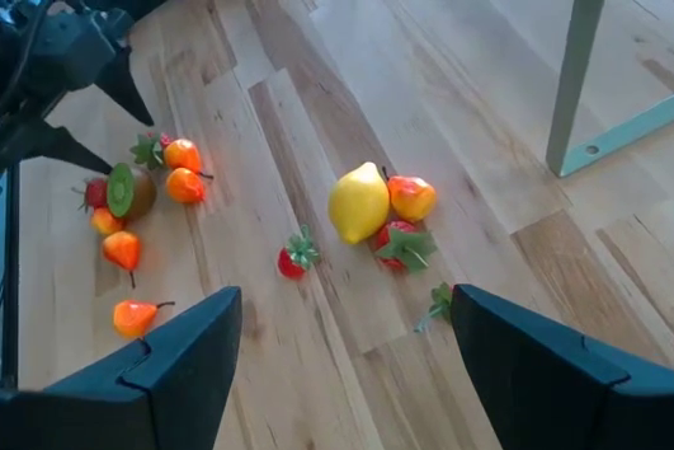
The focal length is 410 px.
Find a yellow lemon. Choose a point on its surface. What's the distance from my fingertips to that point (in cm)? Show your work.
Where the fingertips would meet: at (354, 298), depth ≈ 10.9 cm
Yellow lemon: at (359, 196), depth ≈ 28.3 cm
Forward = object depth - fingertip depth = 28.3 - 10.9 = 17.4 cm
Right of the fingertips ≈ 2.0 cm
Down from the fingertips ≈ -4.0 cm
Total distance = sqrt(forward^2 + right^2 + down^2) = sqrt(17.4^2 + 2.0^2 + (-4.0)^2) = 18.0 cm
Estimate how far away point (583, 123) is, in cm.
27.8
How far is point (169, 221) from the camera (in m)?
0.387
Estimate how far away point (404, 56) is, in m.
0.354
